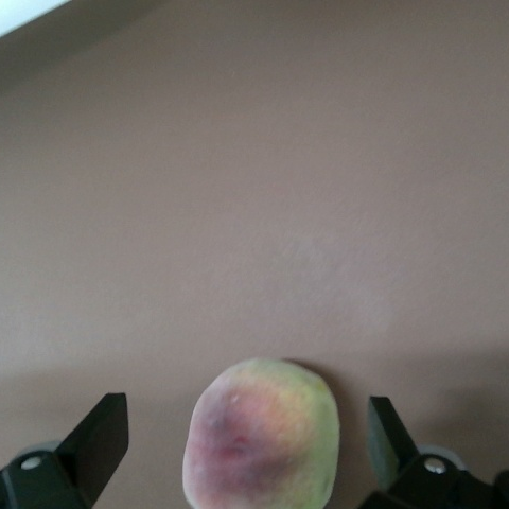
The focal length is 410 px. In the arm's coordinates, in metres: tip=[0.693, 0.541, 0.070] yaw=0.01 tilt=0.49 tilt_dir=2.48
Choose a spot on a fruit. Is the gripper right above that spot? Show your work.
Fruit: at (262, 445)
Spot straight below the gripper: (260, 401)
Gap right in the picture ≈ 0.002 m
Gap up in the picture ≈ -0.017 m
Picture right, in the arm's axes = (cos(yaw), sin(yaw)) = (cos(0.01), sin(0.01)) = (1.000, 0.010)
Picture up, in the arm's axes = (-sin(yaw), cos(yaw)) = (-0.010, 1.000)
Move = gap right × picture right + gap up × picture up = 0.002 × (1.000, 0.010) + (-0.017) × (-0.010, 1.000) = (0.002, -0.017) m
New position = tip + move = (0.693, 0.541) + (0.002, -0.017) = (0.695, 0.524) m
Distance to move = √(0.002² + (-0.017)²) = 0.017 m
Lined up (within 0.02 m)? 0.017 < 0.02, so yes
